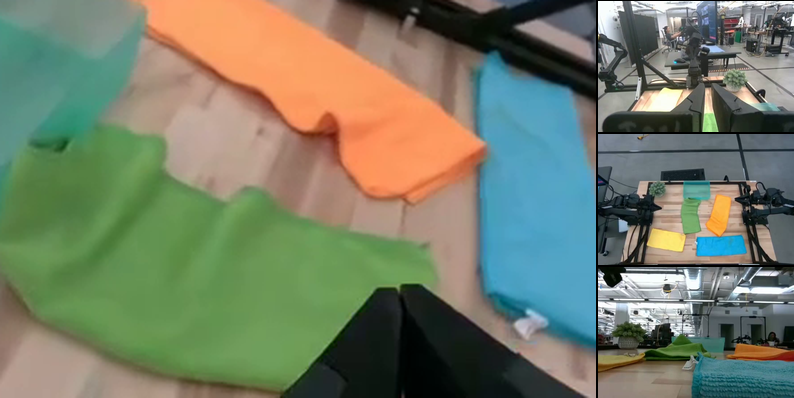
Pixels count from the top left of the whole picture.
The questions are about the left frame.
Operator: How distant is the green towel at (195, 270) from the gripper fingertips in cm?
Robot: Around 31.3 centimeters to the green towel at (195, 270).
